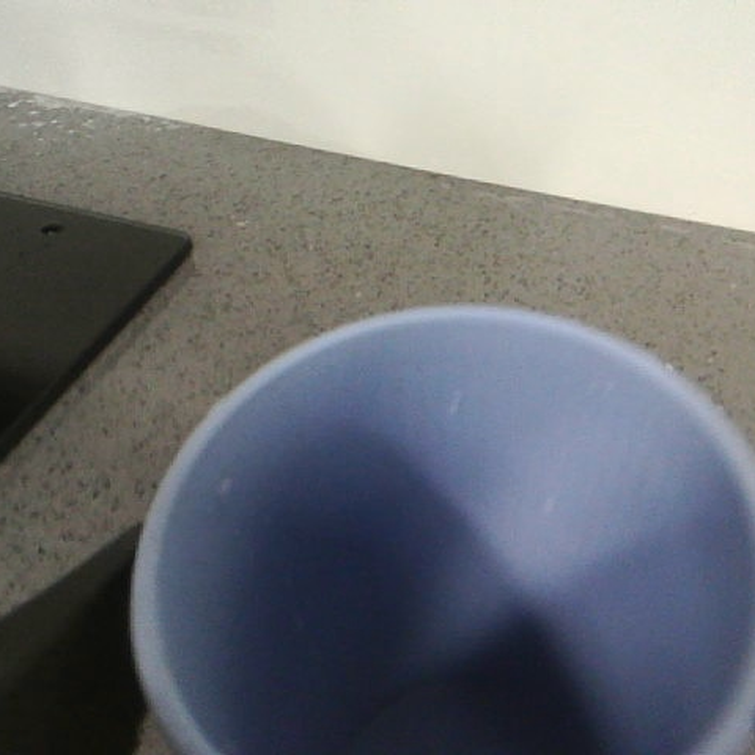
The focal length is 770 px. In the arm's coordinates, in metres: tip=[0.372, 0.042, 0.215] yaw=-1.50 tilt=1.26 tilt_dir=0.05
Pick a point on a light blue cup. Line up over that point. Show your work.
Light blue cup: pixel (466, 530)
Going straight down, the gripper lands at: (443, 739)
Gap right in the picture ≈ 0.002 m
Gap up in the picture ≈ 0.014 m
Picture right, in the arm's axes = (cos(yaw), sin(yaw)) = (cos(-1.50), sin(-1.50)) = (0.071, -0.997)
Picture up, in the arm's axes = (-sin(yaw), cos(yaw)) = (0.997, 0.071)
Move = gap right · picture right + gap up · picture up = 0.002 · (0.071, -0.997) + 0.014 · (0.997, 0.071) = (0.014, -0.001) m
Goal = tip + move = (0.372, 0.042) + (0.014, -0.001) = (0.386, 0.041) m
Distance to move = √(0.014² + (-0.001)²) = 0.014 m
Lined up already (within 0.02 m)? 0.014 < 0.02, so yes
